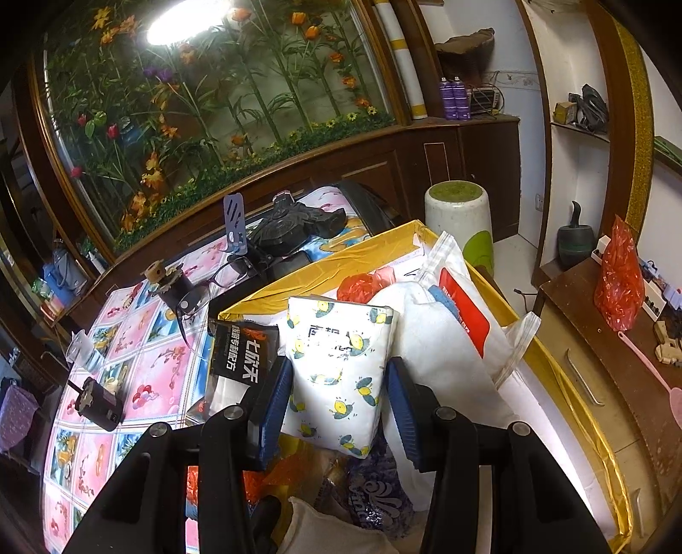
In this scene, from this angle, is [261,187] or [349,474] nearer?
[349,474]

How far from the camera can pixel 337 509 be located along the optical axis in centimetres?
12.0

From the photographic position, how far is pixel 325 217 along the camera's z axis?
1.234ft

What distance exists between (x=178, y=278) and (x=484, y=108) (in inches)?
56.11

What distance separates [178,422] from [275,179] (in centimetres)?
111.2

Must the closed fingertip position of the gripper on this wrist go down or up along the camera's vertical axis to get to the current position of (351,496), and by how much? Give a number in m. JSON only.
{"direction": "down", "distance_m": 0.072}

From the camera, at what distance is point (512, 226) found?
1300 mm

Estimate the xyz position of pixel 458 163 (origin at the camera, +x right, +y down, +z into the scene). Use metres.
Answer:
(0.579, -0.624, 1.041)

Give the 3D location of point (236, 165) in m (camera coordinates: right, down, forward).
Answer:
(-0.490, -0.628, 1.103)

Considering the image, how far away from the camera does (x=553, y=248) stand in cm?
88.8

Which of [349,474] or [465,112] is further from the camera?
[465,112]

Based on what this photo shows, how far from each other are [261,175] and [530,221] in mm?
1493

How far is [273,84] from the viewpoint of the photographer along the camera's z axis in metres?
0.910

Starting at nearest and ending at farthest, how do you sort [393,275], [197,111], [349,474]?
[349,474]
[393,275]
[197,111]

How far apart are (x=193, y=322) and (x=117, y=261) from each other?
1.387 metres

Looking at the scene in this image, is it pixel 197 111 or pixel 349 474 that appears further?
pixel 197 111

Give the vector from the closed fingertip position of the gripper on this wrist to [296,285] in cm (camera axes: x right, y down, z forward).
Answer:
(-4.3, -4.5, 13.7)

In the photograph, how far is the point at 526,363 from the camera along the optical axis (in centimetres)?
13.2

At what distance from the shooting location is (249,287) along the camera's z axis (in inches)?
13.80

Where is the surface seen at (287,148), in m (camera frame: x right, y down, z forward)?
(-0.233, -0.693, 1.090)

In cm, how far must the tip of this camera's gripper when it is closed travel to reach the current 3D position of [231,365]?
10.6

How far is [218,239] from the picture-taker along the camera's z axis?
1.844 ft

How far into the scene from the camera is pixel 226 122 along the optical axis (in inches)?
38.31

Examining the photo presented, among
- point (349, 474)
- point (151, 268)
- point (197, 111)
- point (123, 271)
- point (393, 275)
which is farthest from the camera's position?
point (123, 271)

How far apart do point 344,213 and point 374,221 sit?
0.155 ft

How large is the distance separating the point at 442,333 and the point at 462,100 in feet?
4.219

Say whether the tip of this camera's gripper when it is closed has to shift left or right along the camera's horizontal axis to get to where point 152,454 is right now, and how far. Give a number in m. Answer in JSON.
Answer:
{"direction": "left", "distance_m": 0.055}
